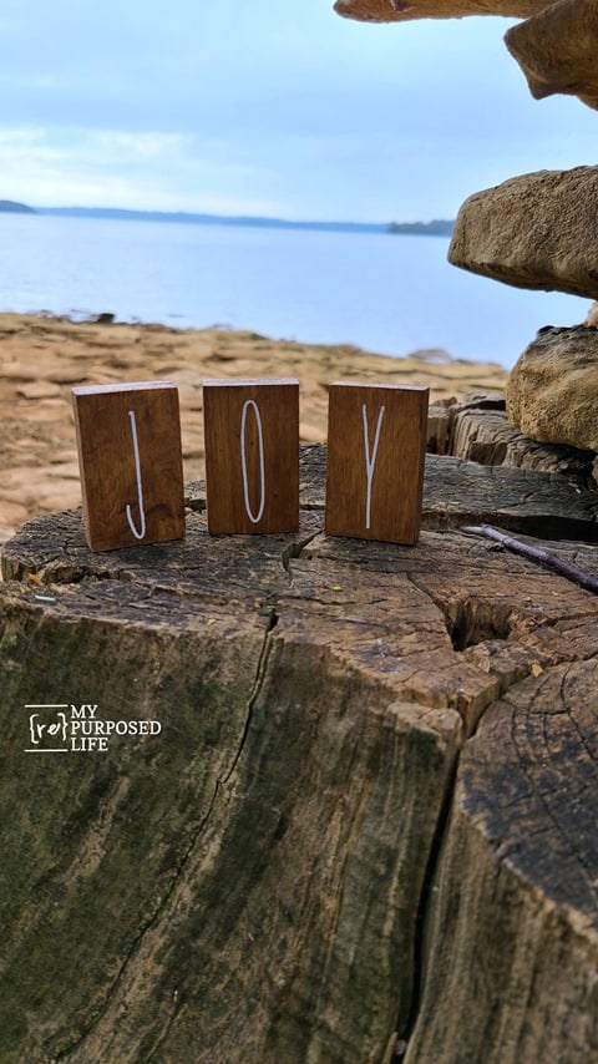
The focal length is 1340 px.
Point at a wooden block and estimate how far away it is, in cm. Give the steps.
Position in the image: (130, 464)
Edge pixels: (125, 384), (135, 545)
Size in pixels = √((135 − 125)² + (545 − 384)²) = 161 px
Physical size ≈ 7.6 cm
Distance from the camera = focal length × physical size / size in pixels = 1340 × 7.6 / 161 = 63.3 cm
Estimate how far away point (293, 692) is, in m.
0.541
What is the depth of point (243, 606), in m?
0.575
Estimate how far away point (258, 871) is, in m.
0.538
